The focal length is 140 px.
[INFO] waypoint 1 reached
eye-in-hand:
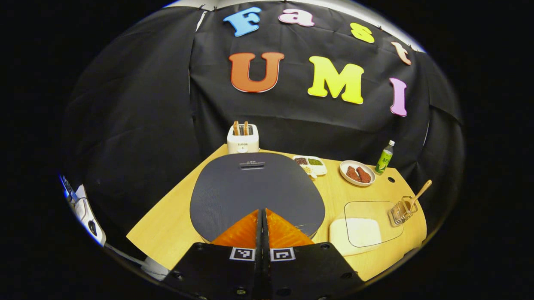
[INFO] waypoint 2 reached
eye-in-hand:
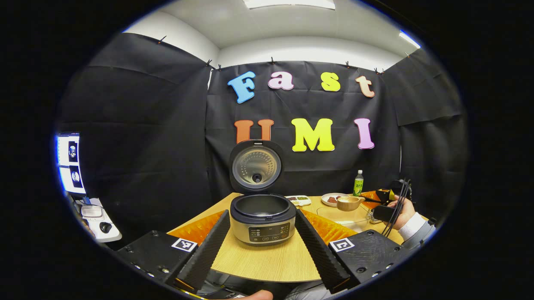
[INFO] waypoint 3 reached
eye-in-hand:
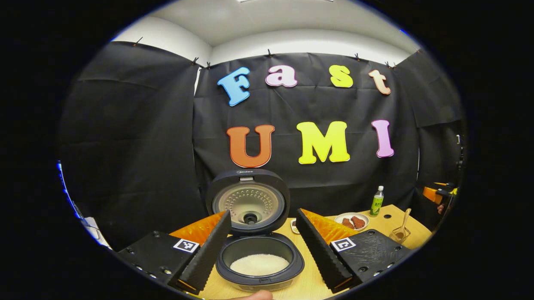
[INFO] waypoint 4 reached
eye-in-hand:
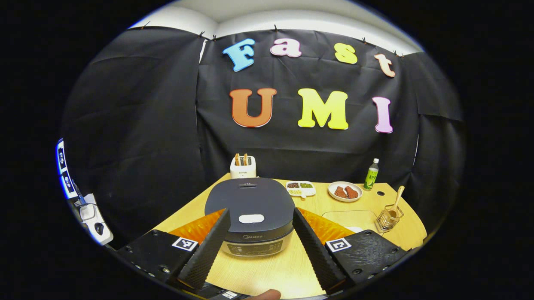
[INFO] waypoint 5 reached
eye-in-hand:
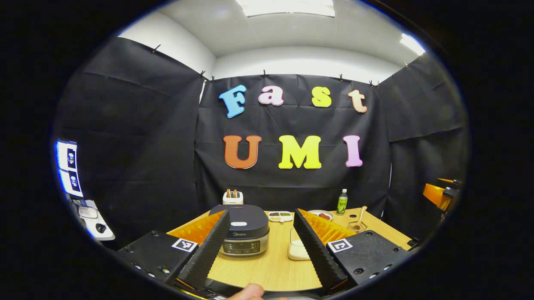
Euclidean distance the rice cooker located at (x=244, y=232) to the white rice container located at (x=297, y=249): 0.255 m.
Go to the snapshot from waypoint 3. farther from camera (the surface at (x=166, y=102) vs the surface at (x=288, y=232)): The surface at (x=166, y=102).
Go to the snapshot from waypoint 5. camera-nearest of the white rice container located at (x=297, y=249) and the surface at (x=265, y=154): The white rice container located at (x=297, y=249).
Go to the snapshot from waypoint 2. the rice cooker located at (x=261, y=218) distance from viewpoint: 0.358 m.
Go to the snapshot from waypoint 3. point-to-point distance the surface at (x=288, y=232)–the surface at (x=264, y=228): 0.316 m.
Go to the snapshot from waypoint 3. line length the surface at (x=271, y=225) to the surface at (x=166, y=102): 0.956 m.
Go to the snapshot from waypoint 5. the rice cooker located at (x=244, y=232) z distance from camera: 0.326 m.
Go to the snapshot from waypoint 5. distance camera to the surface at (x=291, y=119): 1.110 m.
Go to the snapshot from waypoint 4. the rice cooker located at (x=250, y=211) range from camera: 0.249 m.
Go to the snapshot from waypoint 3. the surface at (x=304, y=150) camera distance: 0.834 m.
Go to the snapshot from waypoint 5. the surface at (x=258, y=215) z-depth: 0.445 m.
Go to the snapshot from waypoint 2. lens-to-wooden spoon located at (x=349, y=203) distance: 0.351 m.
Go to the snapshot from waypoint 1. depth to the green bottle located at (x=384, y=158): 0.498 m.
